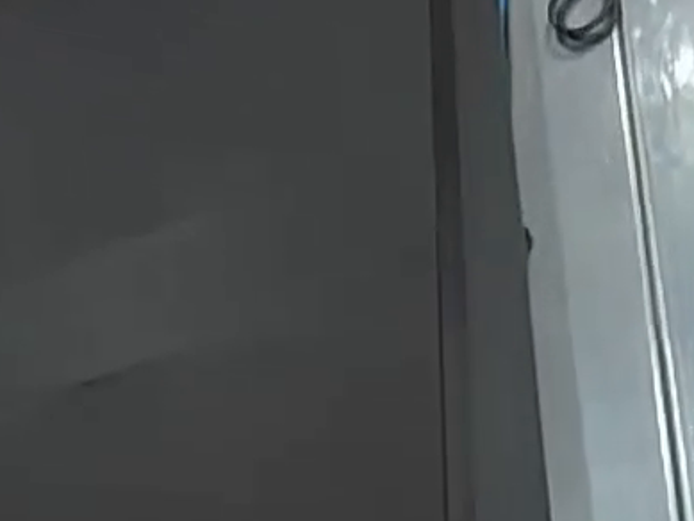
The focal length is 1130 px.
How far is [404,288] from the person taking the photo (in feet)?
2.32

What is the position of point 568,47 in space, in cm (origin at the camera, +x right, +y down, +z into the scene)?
(19.4, -18.6, 99.0)

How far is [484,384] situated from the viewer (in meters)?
0.65

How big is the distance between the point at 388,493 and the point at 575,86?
1.551ft

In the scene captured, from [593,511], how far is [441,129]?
294 millimetres

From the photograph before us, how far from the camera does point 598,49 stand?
0.98m

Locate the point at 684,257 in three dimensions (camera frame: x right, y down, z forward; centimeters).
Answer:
(24.1, -0.3, 78.8)

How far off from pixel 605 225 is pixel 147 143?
32.8cm

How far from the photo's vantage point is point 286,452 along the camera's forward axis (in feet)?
2.08

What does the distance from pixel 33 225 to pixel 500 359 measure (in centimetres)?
31.1

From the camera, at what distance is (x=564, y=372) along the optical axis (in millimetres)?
737

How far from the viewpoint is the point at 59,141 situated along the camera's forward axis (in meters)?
0.79

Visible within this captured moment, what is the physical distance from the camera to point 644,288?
30.45 inches

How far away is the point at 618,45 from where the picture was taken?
97.9cm

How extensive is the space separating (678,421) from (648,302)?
106mm

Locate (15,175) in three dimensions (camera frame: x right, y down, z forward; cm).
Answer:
(-21.0, -5.3, 77.2)

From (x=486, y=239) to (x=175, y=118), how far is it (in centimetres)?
23.6

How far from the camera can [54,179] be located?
77.5 centimetres
